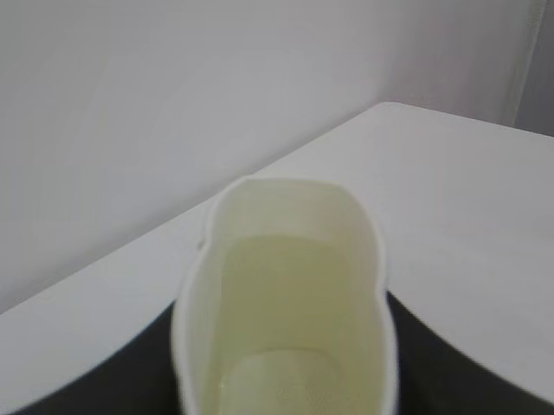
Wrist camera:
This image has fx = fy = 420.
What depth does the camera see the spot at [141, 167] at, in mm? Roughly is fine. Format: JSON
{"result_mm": 437}
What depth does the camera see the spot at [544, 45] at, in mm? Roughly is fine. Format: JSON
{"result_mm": 1592}
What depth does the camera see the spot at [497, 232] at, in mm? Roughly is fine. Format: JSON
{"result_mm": 452}
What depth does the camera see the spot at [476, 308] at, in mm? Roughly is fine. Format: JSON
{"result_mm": 364}
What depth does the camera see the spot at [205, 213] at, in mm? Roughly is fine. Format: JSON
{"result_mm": 501}
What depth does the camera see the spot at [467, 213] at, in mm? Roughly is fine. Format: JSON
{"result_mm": 483}
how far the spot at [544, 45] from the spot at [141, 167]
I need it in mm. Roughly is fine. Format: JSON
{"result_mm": 1698}
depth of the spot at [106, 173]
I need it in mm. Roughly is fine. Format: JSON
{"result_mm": 407}
